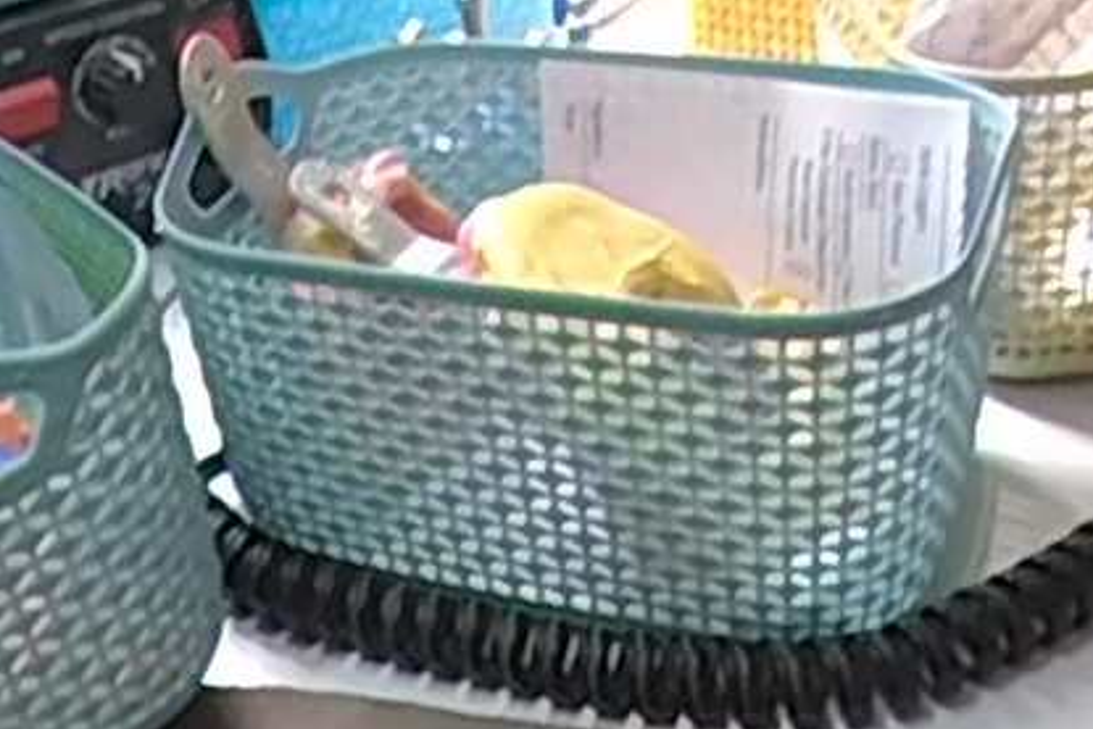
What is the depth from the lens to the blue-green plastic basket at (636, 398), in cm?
40.2
